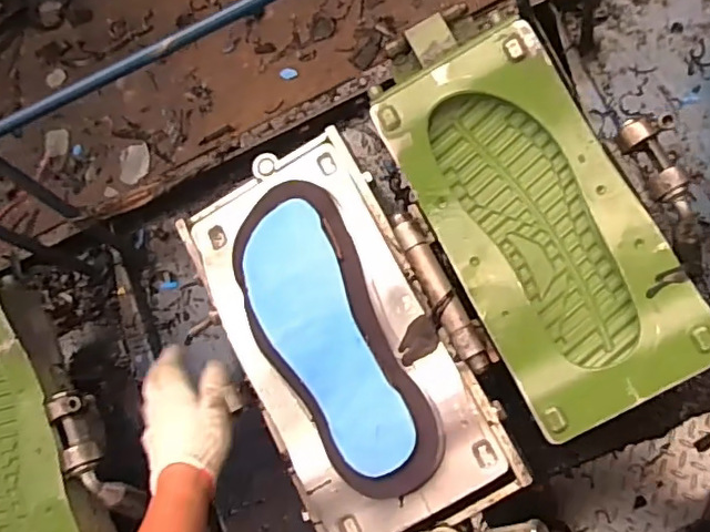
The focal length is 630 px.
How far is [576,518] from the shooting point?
52.56 inches

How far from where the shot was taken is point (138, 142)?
3.226 feet

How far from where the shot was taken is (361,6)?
870mm

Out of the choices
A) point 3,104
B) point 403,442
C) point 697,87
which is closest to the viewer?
point 403,442

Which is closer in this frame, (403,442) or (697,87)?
(403,442)

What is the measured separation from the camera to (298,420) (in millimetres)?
622

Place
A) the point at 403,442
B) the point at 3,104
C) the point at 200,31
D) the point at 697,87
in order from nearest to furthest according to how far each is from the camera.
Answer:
the point at 403,442 < the point at 200,31 < the point at 697,87 < the point at 3,104

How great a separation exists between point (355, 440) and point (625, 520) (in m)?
1.031

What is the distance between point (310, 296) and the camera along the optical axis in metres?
0.576

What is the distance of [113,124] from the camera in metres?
1.008

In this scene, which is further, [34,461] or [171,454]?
[34,461]

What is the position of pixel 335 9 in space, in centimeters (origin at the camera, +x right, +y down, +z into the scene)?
(-2.6, -36.4, 88.5)

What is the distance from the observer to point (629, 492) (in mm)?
1319

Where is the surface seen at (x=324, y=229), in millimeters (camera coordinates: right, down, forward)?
(-27, -34, 587)

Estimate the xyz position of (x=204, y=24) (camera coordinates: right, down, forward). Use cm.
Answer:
(-14.0, -22.7, 60.4)

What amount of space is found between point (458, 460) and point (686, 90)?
50.1cm

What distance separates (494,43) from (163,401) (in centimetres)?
48.2

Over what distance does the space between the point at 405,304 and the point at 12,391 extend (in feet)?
1.506

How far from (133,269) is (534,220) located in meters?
0.557

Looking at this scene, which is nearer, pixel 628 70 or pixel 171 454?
pixel 171 454

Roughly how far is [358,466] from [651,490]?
1027 millimetres

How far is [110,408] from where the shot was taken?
2.893 ft

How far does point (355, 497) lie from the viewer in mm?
571
